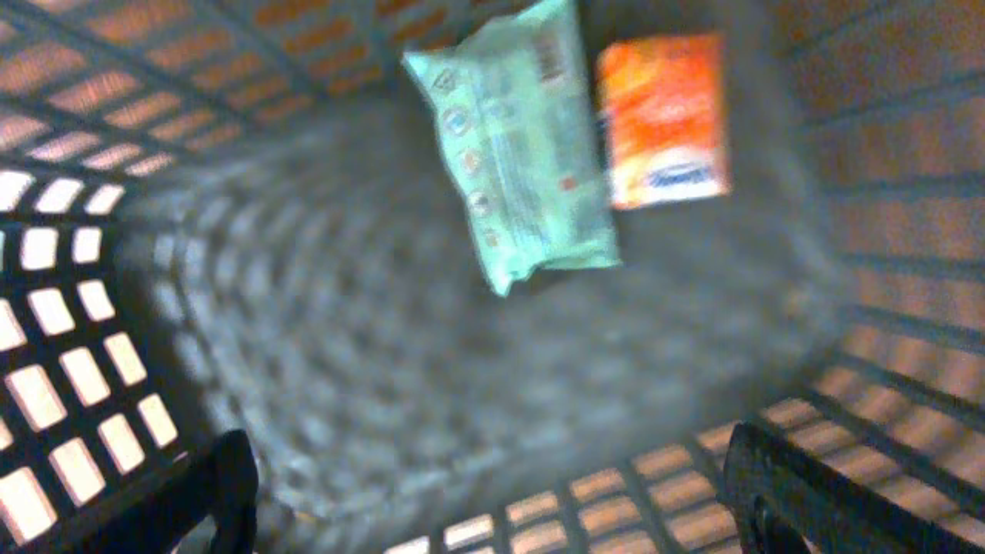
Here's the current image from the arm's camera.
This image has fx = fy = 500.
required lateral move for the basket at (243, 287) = left
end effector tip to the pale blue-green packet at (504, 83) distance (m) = 0.166
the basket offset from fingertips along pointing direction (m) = 0.168
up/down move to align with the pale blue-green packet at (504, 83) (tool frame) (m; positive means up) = 0.053
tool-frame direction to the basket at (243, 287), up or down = down
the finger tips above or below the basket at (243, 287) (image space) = below
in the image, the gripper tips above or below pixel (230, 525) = above
